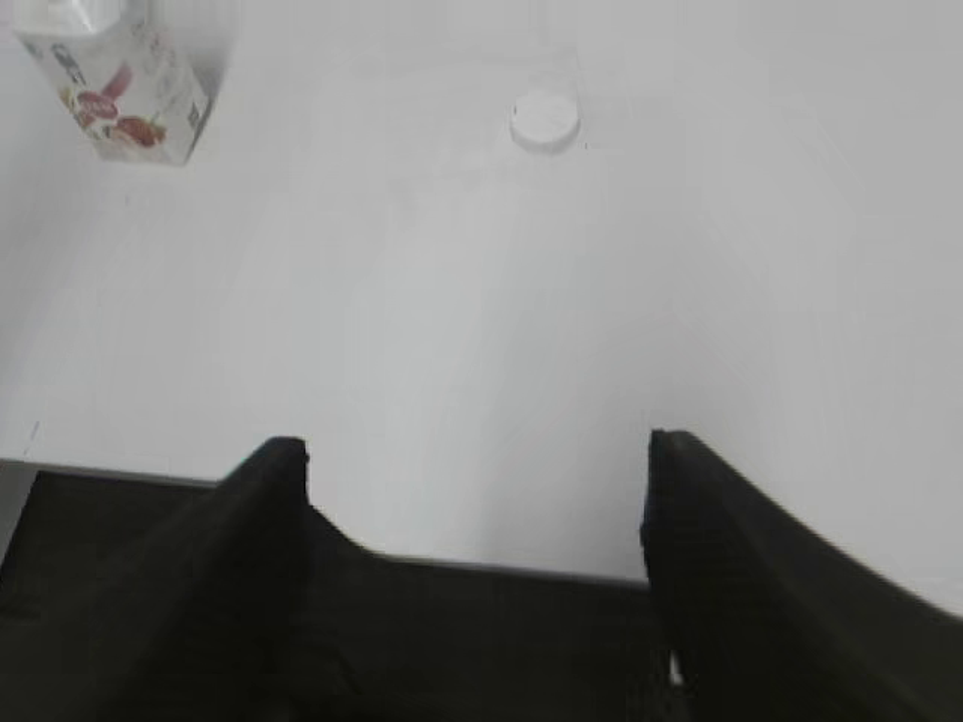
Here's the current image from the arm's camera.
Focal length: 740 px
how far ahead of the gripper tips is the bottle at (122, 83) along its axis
Roughly 304mm

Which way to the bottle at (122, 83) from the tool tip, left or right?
Left

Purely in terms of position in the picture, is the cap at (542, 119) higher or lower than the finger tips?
Higher

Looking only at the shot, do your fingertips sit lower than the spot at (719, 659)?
No

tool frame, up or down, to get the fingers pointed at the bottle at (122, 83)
Up

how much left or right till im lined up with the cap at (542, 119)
Right: 44mm

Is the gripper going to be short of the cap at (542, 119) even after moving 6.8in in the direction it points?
Yes

